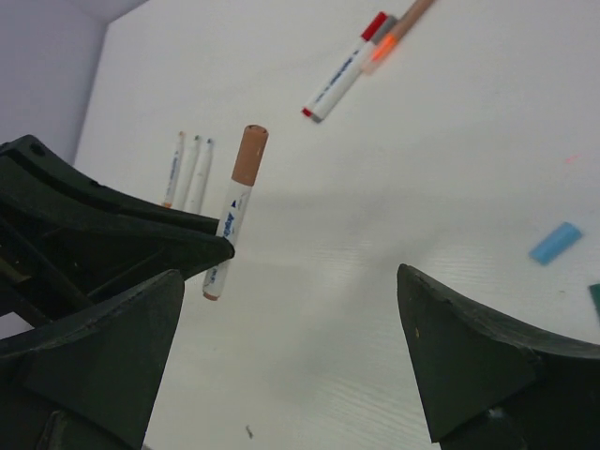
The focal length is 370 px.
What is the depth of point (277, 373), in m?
0.347
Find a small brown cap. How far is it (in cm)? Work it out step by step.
Location: (255, 136)
Edge pixels: (241, 183), (258, 126)
Apparent size = sqrt((258 - 241)**2 + (183 - 126)**2) = 59 px
Physical size ~ 3.1 cm
Distance from the camera = focal length * physical size / apparent size = 370 * 3.1 / 59 = 19.4 cm
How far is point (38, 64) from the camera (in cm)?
70.2
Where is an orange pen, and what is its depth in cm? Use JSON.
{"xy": [415, 13], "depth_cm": 33.4}
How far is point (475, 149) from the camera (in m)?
0.283
